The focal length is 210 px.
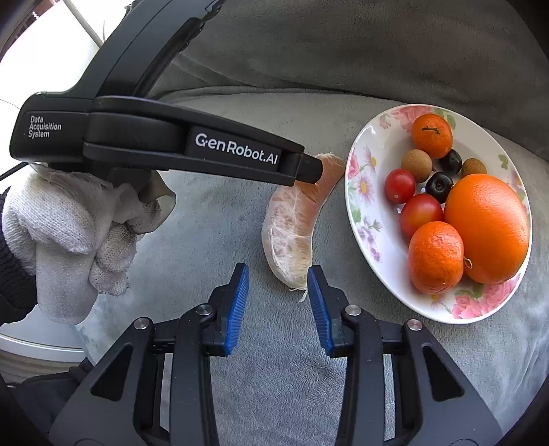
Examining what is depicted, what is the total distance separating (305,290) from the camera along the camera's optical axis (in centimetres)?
16.3

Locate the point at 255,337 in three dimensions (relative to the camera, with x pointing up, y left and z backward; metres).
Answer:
(-0.102, 0.017, -0.157)

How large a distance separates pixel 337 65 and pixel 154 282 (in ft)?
1.076

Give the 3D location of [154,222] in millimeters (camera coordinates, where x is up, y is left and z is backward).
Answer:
(-4, 76, -117)

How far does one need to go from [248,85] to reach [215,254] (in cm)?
25.1

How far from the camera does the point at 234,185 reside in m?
0.225

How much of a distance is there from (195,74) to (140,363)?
378mm

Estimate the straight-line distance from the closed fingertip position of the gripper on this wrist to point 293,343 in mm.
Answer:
69

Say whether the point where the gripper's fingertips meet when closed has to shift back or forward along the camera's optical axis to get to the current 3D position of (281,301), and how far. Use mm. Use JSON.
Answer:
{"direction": "forward", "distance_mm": 36}

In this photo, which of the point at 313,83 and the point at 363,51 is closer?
the point at 363,51

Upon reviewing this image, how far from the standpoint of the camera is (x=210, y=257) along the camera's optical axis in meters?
0.199

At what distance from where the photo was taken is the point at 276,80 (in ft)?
0.822

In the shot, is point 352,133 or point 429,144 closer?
point 429,144

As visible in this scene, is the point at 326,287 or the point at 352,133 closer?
the point at 326,287

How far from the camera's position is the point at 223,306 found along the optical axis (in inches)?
3.30

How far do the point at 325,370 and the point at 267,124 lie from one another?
0.877 ft

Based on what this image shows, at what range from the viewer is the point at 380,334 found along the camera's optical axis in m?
0.063

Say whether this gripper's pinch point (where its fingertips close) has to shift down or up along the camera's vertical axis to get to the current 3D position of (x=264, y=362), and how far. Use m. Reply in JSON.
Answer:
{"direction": "down", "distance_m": 0.085}

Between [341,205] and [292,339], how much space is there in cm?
12.2

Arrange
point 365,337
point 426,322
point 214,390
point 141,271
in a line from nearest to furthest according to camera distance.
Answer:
point 365,337 < point 426,322 < point 214,390 < point 141,271

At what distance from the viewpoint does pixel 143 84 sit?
0.220 feet

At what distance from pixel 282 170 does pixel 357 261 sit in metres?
0.103

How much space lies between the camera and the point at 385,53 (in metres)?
0.152

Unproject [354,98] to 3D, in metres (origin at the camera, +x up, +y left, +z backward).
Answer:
(0.150, -0.101, -0.227)

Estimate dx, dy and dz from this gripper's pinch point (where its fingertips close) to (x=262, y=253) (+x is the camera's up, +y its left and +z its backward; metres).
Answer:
(0.003, 0.013, -0.057)

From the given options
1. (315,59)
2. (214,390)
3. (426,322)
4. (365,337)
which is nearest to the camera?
(365,337)

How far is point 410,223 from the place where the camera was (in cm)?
13.3
